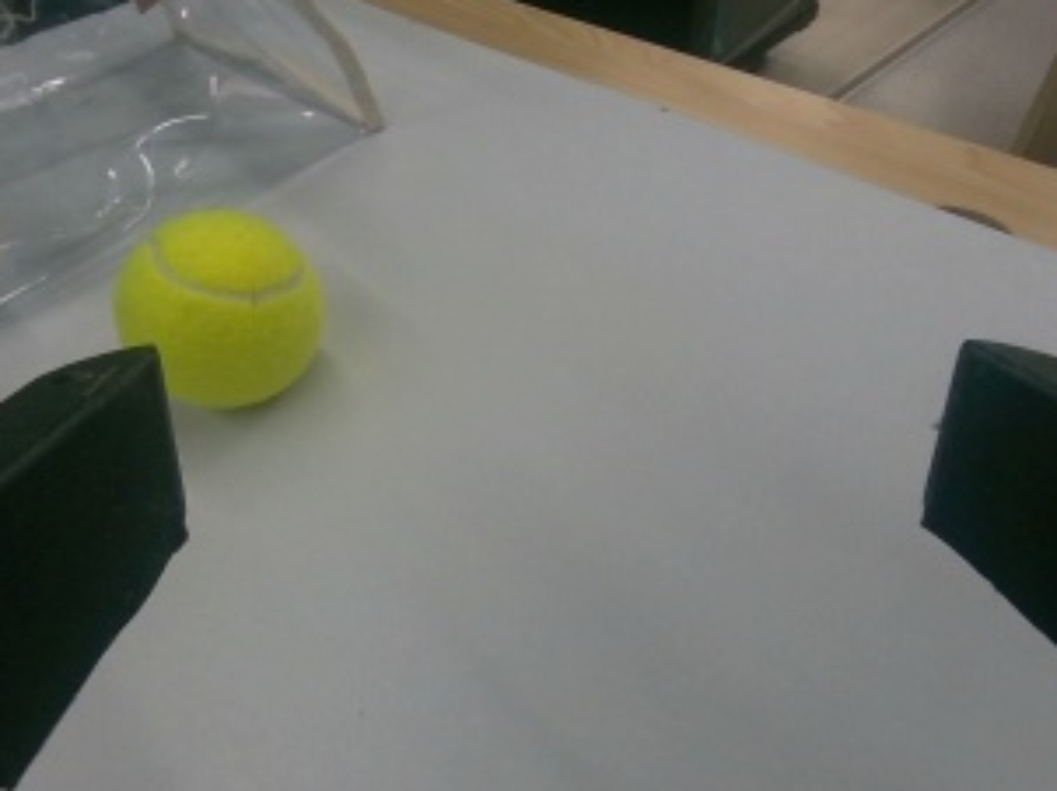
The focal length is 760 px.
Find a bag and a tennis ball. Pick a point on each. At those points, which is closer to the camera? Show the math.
Bag: at (12, 110), depth ≈ 44.5 cm
Tennis ball: at (218, 302), depth ≈ 22.9 cm
Compare the depths: 22.9 < 44.5
Closer: tennis ball
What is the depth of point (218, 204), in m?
0.360
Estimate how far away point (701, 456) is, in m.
0.244
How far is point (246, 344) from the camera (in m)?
0.236
